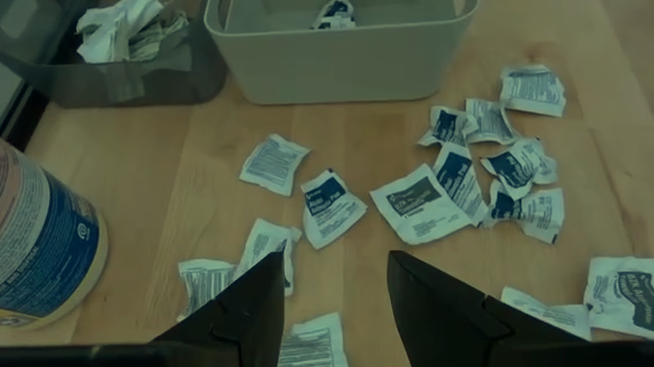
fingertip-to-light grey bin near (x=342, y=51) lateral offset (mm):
right by 19
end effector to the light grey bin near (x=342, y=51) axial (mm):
184
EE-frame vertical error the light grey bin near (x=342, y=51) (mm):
up by 67
